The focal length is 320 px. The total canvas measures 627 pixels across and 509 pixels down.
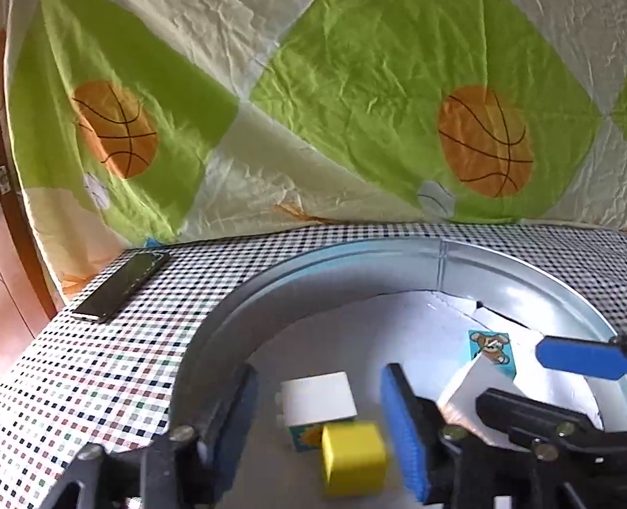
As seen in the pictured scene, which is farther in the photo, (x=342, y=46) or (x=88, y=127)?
(x=88, y=127)

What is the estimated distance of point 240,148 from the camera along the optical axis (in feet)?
1.34

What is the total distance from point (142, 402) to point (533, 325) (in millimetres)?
318

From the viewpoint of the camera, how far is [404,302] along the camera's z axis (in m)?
0.27

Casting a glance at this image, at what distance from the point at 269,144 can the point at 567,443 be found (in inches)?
16.69

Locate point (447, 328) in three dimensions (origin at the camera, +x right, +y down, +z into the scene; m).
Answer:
(0.110, 0.059, 0.242)

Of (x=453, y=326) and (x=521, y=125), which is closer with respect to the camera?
(x=453, y=326)

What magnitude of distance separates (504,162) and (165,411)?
0.48 meters

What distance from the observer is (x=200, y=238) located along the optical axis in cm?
44.7

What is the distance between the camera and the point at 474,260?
9.60 inches

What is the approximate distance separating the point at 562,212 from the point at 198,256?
1.881ft

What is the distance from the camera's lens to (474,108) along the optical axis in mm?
349

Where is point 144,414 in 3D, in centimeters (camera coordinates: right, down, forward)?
(-12.8, 11.6, 19.3)

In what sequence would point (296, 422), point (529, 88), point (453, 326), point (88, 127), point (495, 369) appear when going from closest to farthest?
1. point (495, 369)
2. point (296, 422)
3. point (453, 326)
4. point (529, 88)
5. point (88, 127)

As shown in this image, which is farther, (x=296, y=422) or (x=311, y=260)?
(x=311, y=260)

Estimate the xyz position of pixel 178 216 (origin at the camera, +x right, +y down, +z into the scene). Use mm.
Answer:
(-192, -58, 429)

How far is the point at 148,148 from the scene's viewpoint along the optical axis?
1.284 ft

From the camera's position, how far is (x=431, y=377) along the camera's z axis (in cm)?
19.9

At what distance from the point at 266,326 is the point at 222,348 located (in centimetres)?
5.2

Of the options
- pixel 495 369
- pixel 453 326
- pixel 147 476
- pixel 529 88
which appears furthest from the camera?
pixel 529 88

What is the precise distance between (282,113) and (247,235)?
7.32 inches

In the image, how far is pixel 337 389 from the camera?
0.16m

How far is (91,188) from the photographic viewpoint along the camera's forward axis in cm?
41.2
